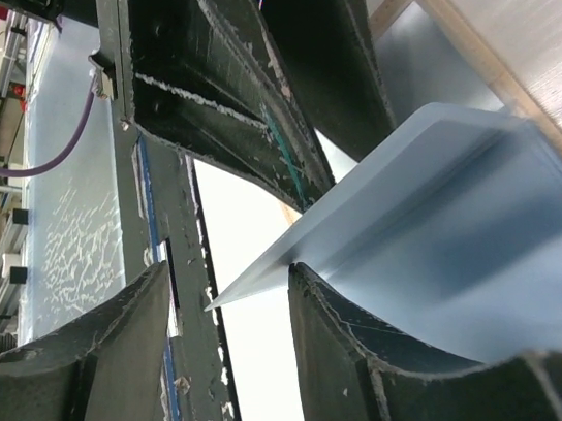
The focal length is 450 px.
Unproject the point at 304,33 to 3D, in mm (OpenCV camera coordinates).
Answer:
(8, -63, 161)

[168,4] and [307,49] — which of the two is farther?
[307,49]

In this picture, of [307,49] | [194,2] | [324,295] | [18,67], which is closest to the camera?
[324,295]

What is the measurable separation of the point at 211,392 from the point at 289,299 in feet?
0.431

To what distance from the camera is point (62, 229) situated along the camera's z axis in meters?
0.530

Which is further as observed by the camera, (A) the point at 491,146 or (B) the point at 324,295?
(A) the point at 491,146

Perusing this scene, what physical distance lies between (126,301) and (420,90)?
0.123m

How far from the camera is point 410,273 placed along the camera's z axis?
0.150 metres

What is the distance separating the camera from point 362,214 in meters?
0.138

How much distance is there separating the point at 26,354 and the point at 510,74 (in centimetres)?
14.9

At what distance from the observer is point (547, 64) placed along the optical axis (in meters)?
0.138

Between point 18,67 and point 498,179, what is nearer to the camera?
point 498,179

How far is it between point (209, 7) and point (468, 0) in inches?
3.70

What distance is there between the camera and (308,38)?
0.161 metres

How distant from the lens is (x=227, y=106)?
0.141 metres

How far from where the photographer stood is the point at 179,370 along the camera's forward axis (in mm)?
274

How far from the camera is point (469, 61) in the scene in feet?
0.501

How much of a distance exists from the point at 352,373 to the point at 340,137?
0.115m

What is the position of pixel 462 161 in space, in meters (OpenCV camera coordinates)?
(0.054, -0.015, 0.140)

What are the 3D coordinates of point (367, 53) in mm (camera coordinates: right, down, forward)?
(28, -52, 151)

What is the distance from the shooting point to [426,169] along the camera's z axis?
0.130m

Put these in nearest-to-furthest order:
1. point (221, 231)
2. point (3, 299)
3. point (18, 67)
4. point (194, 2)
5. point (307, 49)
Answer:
point (194, 2), point (307, 49), point (221, 231), point (3, 299), point (18, 67)

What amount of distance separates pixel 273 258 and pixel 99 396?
0.261 feet
